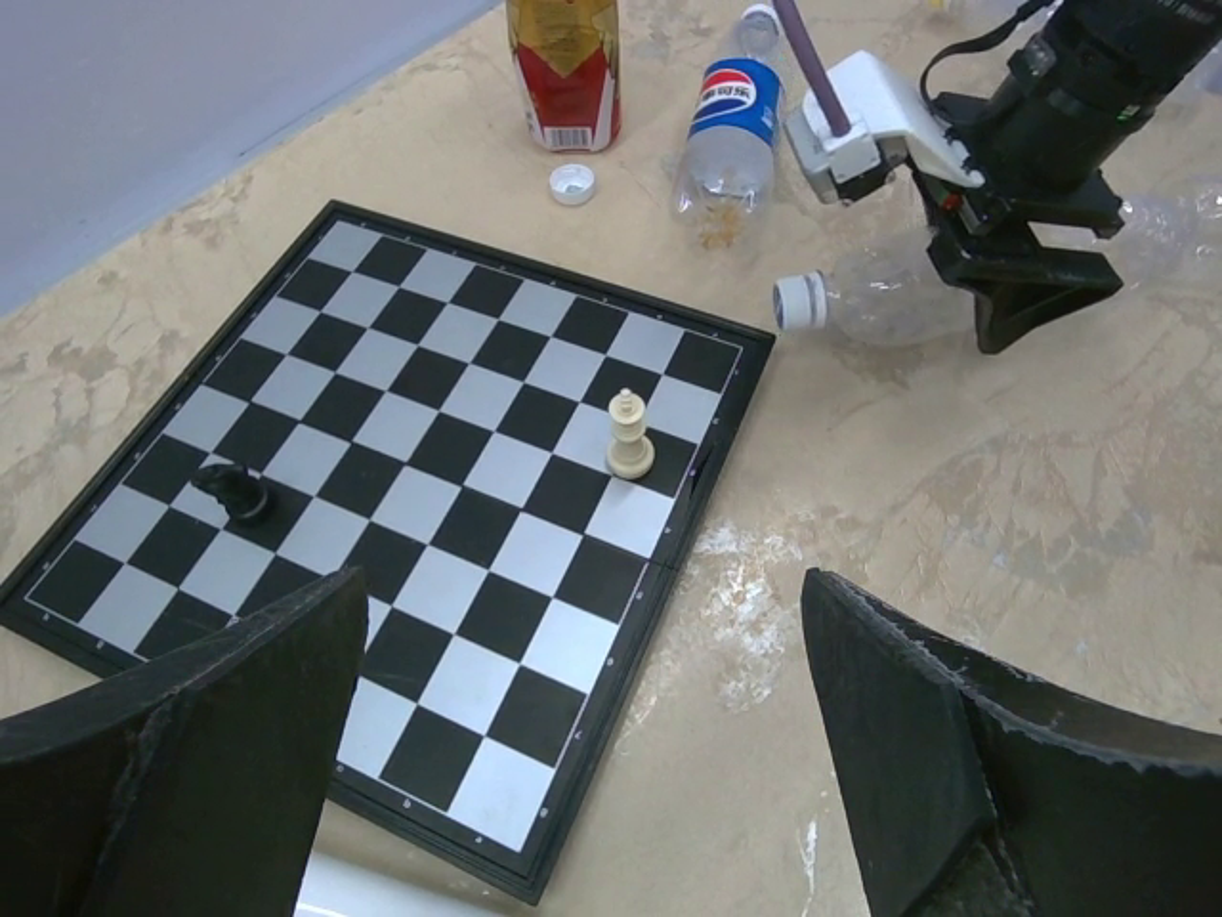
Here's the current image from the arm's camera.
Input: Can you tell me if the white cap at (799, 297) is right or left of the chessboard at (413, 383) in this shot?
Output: right
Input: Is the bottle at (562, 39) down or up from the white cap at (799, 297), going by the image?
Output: up
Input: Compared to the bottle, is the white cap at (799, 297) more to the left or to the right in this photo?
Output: right
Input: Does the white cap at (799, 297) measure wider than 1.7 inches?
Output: no
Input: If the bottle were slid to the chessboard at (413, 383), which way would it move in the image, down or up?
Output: down
